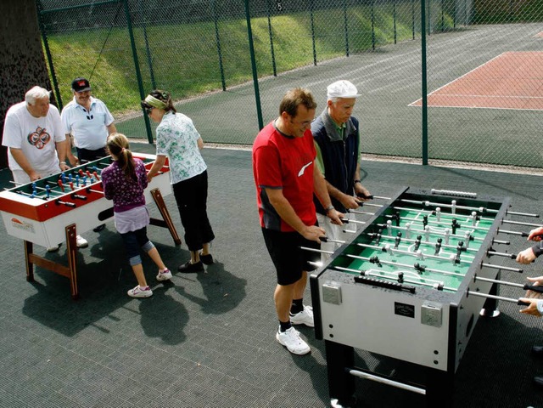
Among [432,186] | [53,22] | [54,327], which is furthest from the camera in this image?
[53,22]

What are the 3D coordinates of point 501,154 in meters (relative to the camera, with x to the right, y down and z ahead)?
(3.27, -0.71, 7.38)

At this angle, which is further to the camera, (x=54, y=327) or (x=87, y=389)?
(x=54, y=327)

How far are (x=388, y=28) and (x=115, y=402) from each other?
1746cm

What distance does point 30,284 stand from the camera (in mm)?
5125

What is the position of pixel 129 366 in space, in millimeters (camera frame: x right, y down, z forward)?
(-1027, 1174, 3754)

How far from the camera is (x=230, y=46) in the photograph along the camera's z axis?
17062 millimetres

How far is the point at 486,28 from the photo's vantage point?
45.3 feet

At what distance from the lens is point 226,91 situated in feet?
51.0

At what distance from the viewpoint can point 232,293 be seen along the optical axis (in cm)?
457

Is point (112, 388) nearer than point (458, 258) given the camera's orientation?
No

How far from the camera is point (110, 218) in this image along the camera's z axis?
16.7ft

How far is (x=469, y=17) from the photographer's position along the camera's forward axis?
12.7 m

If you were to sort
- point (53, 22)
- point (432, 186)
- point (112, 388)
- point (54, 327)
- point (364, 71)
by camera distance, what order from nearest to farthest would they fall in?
1. point (112, 388)
2. point (54, 327)
3. point (432, 186)
4. point (53, 22)
5. point (364, 71)

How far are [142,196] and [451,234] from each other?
8.70 ft

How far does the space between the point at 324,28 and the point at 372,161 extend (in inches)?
452

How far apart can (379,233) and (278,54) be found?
14924 mm

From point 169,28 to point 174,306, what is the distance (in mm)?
10851

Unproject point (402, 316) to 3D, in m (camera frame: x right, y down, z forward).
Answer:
(0.65, 0.56, 2.58)

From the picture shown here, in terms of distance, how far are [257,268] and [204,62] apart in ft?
39.7

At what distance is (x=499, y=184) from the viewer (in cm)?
629

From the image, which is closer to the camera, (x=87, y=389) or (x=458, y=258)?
(x=458, y=258)

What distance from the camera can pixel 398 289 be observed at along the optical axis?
2559 mm
